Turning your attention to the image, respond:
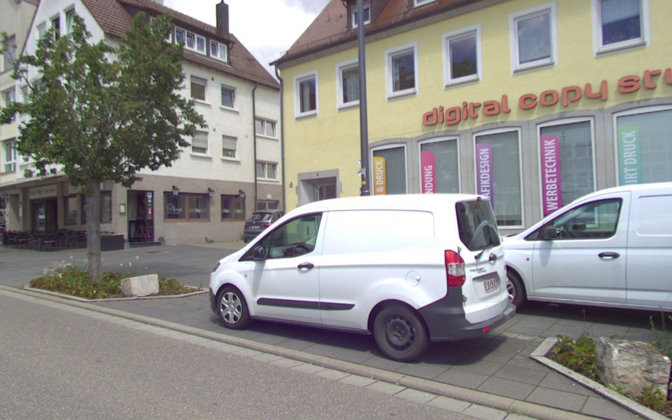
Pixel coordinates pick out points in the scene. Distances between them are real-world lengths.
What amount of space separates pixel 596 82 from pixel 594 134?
127 centimetres

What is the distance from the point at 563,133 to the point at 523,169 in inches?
52.7

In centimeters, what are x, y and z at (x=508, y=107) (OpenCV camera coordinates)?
(483, -281, 1404)

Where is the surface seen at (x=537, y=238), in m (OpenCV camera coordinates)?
(2.76, 0.38, 6.86)

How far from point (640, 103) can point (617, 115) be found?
0.52 meters

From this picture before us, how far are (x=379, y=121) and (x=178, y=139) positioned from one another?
7.95m

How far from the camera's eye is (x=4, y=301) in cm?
869

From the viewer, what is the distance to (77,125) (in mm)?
9449

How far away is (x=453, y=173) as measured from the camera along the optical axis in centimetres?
1512

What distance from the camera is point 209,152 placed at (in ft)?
79.8

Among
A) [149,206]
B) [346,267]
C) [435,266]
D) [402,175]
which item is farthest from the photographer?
[149,206]

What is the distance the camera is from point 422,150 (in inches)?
622

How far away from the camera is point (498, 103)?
559 inches

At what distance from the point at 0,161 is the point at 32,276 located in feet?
59.3

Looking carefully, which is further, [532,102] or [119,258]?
[119,258]

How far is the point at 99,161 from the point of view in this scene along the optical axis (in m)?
10.1

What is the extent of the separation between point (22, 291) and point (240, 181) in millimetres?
16522

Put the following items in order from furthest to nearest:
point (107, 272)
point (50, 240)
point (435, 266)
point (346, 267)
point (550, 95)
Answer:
point (50, 240)
point (550, 95)
point (107, 272)
point (346, 267)
point (435, 266)

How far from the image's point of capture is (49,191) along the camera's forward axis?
23248 millimetres

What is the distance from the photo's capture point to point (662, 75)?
1203 cm

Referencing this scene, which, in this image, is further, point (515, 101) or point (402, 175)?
point (402, 175)

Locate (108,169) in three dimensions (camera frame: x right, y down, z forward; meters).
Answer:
(-4.78, -0.82, 9.98)

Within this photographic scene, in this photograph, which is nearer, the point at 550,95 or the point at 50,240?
the point at 550,95
